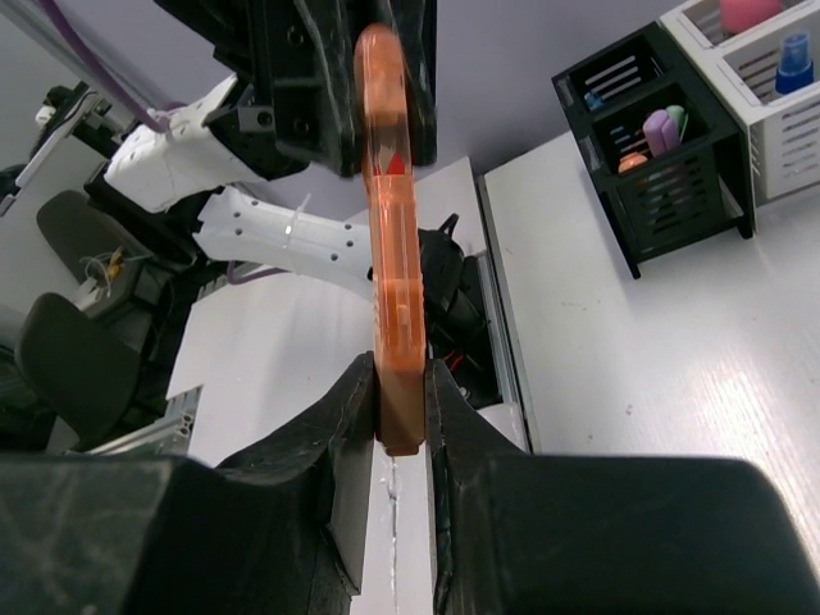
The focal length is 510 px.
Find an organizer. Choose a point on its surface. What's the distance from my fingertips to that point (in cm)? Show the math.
Where the fingertips would meet: at (401, 368), depth ≈ 14.9 cm
Organizer: at (687, 195), depth ≈ 42.6 cm
Ahead = object depth - fingertip depth = 42.6 - 14.9 = 27.7 cm
Right of the fingertips ≈ 23.3 cm
Down from the fingertips ≈ -11.2 cm
Distance = √(ahead² + right² + down²) = √(27.7² + 23.3² + (-11.2)²) = 37.9 cm
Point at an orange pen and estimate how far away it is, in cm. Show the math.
Location: (379, 58)
Edges: (372, 241), (416, 238)
Apparent size = √((416 - 372)² + (241 - 238)²) = 44 px
True size ≈ 1.1 cm
Depth = focal length · true size / apparent size = 510 · 1.1 / 44 = 12.8 cm
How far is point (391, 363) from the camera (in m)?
0.13
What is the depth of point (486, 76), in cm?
64.5
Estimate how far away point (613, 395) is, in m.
0.45
